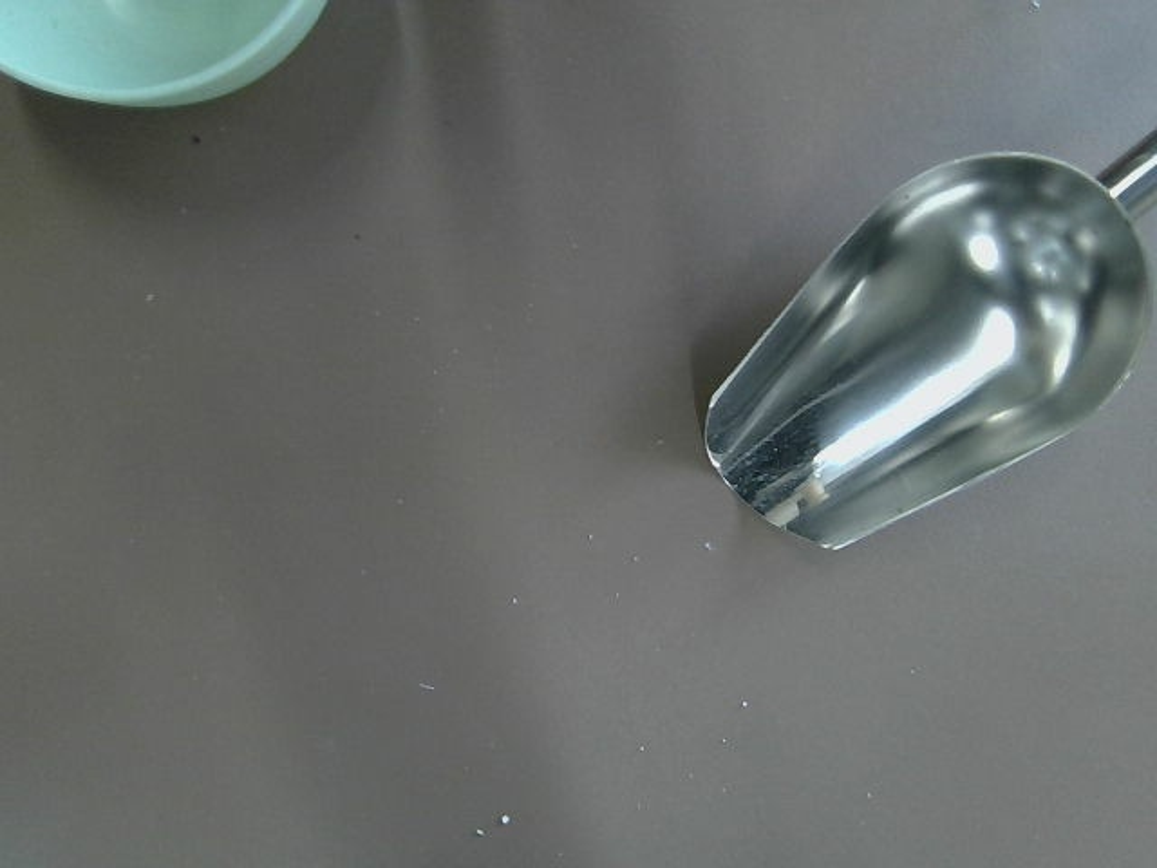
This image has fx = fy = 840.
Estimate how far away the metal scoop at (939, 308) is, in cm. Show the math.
True span ≈ 9.9 cm
Edge pixels: (886, 201), (1015, 460)
Apparent span = √((1015 − 886)² + (460 − 201)²) = 289 px
Distance = focal length × true span ÷ apparent span = 840 × 9.9 ÷ 289 = 28.8 cm
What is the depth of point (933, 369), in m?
0.280
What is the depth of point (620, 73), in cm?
29.2
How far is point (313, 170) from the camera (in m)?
0.295
